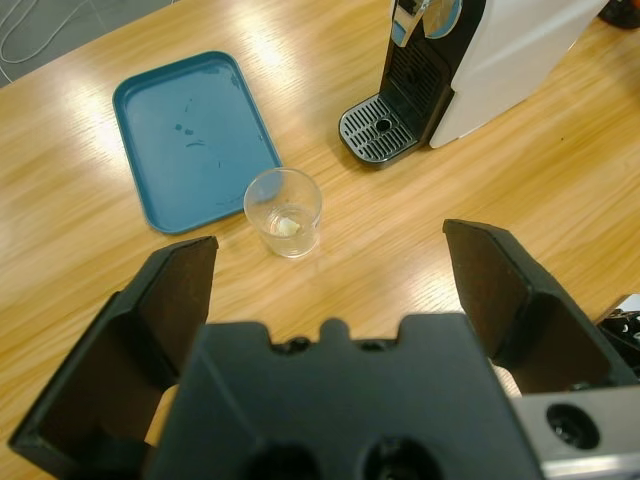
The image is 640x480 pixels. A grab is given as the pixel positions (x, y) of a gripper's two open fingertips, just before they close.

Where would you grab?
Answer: [[248, 121], [268, 114]]

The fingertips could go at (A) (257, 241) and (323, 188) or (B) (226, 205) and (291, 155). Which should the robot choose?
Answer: A

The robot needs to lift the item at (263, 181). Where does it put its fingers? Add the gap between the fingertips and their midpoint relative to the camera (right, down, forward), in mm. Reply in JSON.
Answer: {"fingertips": [[244, 222], [328, 201]], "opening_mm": 90, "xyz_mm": [-41, -49, 308]}

